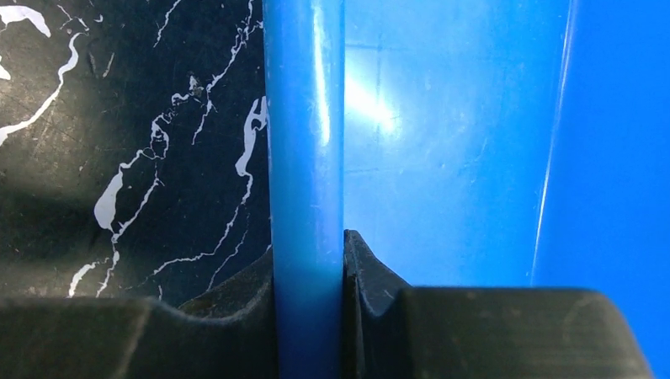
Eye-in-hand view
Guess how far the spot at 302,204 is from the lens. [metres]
About 0.095 metres from the camera.

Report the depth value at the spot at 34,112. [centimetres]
Approximately 14.4 centimetres.

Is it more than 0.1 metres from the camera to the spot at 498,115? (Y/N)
Y.

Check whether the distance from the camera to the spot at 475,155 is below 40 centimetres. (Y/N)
Y.

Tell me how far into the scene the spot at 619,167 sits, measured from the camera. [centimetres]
Maybe 26.4 centimetres.

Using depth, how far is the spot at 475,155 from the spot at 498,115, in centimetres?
They're about 3.2 centimetres apart.

